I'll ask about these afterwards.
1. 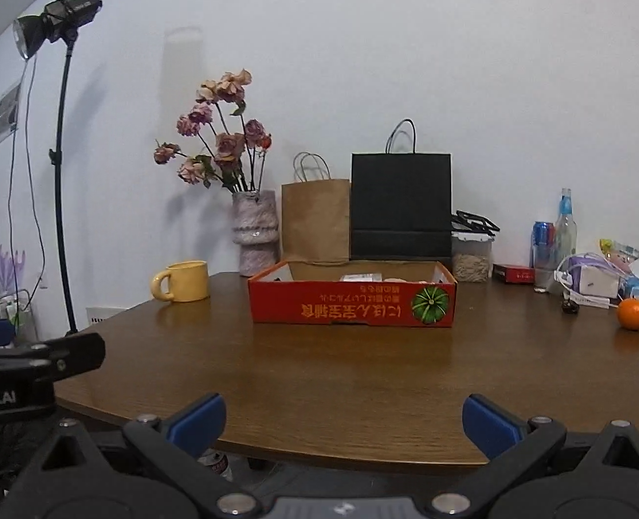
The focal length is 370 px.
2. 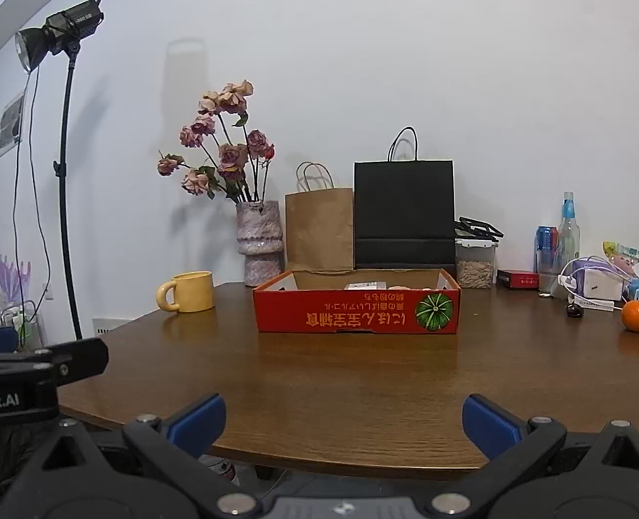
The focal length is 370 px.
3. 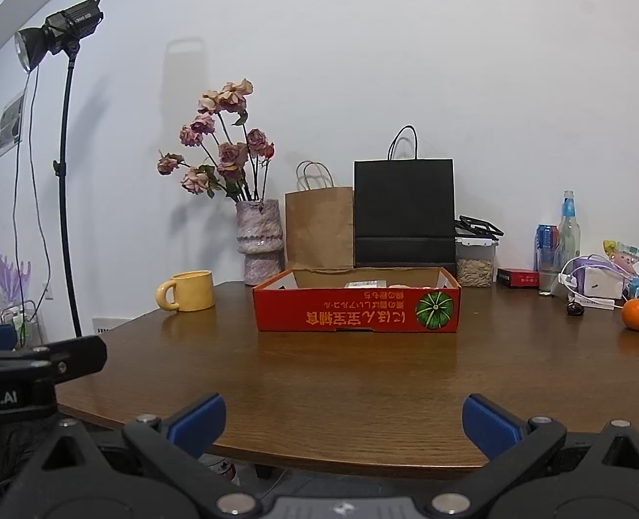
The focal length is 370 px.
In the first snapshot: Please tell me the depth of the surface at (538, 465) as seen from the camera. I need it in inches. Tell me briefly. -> The camera is 2.4 inches from the surface at (538, 465).
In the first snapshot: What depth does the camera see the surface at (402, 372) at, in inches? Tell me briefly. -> Somewhere near 15.5 inches.
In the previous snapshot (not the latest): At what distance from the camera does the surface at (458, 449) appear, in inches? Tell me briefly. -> Estimated at 9.9 inches.
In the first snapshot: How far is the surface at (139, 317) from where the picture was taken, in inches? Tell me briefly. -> Around 25.7 inches.
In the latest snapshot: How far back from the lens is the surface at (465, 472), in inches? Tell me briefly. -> Its depth is about 8.7 inches.
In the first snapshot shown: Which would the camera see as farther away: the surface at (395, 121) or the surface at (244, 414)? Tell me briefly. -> I'd go with the surface at (395, 121).
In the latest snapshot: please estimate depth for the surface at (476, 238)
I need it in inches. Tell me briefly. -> 33.0 inches or so.
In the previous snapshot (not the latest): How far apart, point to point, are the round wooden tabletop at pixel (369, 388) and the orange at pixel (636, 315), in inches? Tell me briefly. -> Roughly 19.5 inches.
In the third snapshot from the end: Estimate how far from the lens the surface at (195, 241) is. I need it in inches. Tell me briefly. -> It's 46.7 inches away.
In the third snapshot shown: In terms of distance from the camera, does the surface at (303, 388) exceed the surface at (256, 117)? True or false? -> false
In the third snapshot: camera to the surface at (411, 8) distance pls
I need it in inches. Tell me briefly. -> 35.6 inches from the camera.
